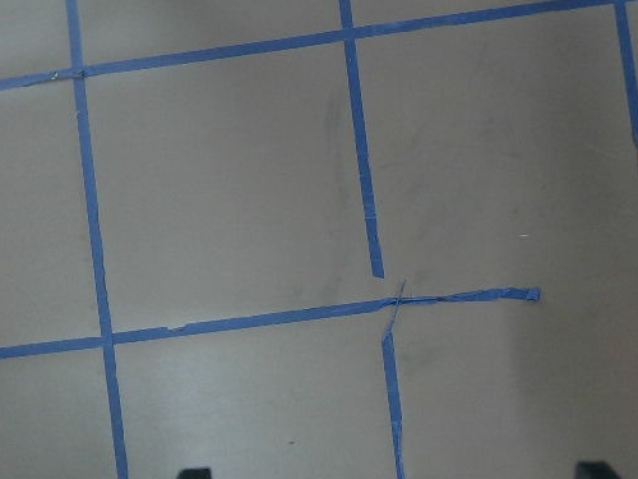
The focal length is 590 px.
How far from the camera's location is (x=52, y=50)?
545mm

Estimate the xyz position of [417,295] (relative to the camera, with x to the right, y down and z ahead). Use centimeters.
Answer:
(8.5, 4.8, 50.7)

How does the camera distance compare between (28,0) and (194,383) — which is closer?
(194,383)

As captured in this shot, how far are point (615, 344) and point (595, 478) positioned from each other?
0.409m

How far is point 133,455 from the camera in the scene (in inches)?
20.37

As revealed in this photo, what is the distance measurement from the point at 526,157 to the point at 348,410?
26.6 cm

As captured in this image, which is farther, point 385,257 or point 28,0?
point 28,0

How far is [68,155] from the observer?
1.767ft

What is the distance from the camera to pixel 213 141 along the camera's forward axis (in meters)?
0.529

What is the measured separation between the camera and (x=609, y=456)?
0.485 metres

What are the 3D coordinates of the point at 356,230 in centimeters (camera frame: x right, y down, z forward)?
(3.3, -0.8, 51.4)

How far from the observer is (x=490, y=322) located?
50.0cm

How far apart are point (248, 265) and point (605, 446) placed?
0.343 metres

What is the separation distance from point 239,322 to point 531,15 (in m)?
0.368

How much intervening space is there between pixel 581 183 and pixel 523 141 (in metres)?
0.061

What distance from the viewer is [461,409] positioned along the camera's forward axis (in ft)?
1.632

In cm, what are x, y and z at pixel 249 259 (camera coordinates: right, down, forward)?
(-6.1, 1.8, 52.0)

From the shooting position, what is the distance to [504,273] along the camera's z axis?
1.646 feet

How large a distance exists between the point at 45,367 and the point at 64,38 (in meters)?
0.292

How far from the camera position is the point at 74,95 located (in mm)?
541
